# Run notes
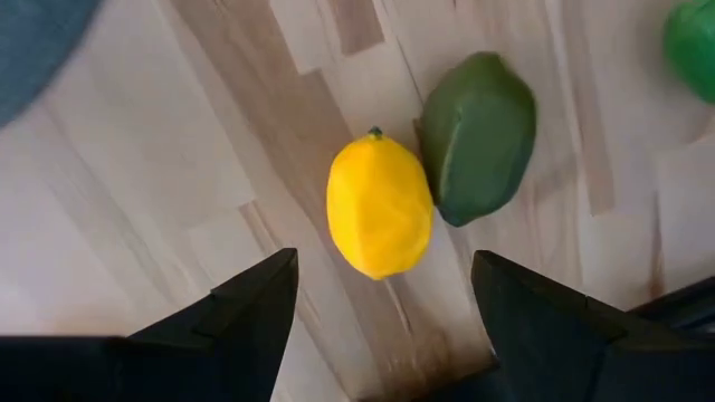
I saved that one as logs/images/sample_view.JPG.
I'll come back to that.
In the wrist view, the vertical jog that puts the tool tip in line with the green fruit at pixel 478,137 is three centimetres up.
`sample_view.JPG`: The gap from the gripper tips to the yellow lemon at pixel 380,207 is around five centimetres.
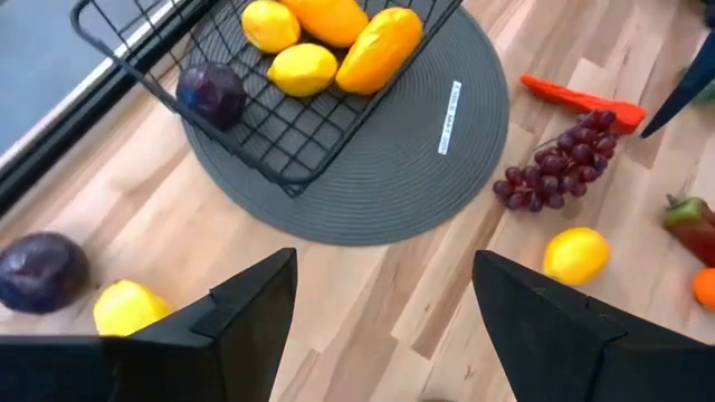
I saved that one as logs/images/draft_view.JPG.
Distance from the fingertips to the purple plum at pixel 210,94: twenty-nine centimetres.
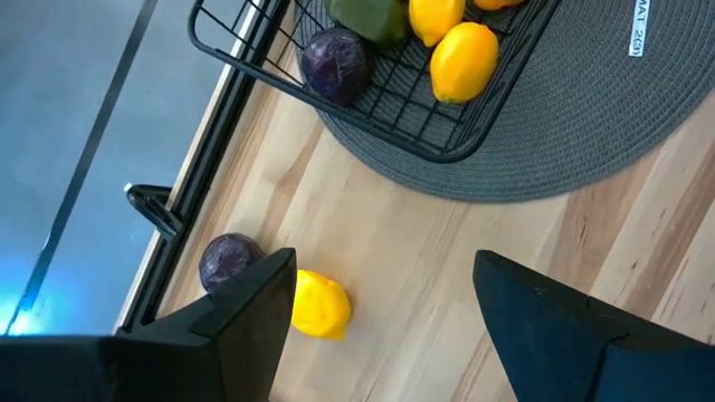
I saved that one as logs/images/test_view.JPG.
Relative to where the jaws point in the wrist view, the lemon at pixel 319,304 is thirteen centimetres down.
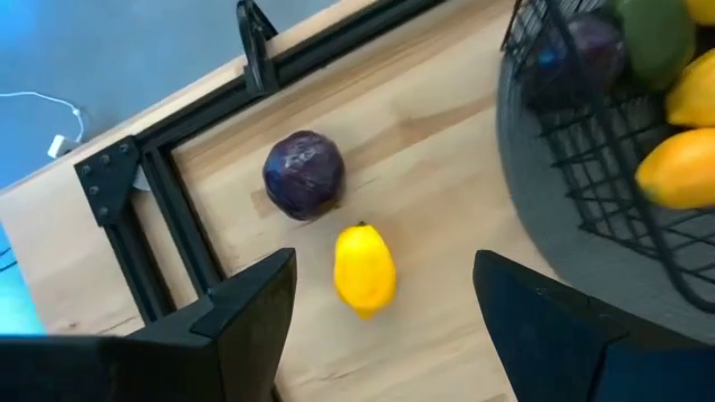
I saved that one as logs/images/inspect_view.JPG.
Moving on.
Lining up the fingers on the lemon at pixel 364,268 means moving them one centimetre to the left and eight centimetres down.
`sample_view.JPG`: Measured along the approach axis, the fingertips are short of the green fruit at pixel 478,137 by five centimetres.
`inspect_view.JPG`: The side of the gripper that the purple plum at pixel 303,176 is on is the left.
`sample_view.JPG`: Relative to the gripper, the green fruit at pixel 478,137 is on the right.
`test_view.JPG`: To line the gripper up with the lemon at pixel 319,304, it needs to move five centimetres to the left.
